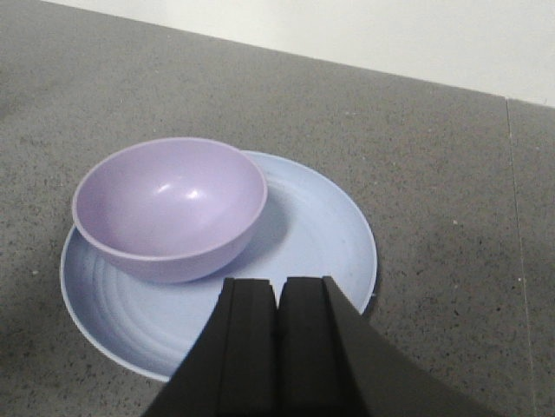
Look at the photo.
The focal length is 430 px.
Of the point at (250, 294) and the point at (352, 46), the point at (250, 294) is higher.
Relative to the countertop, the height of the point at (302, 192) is 15 millimetres.
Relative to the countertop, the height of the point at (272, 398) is 189 millimetres.
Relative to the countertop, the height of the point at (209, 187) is 28 millimetres.
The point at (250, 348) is 184 millimetres above the countertop.
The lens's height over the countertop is 259 millimetres.
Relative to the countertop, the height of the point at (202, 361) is 186 millimetres.
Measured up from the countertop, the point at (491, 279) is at 0 millimetres.
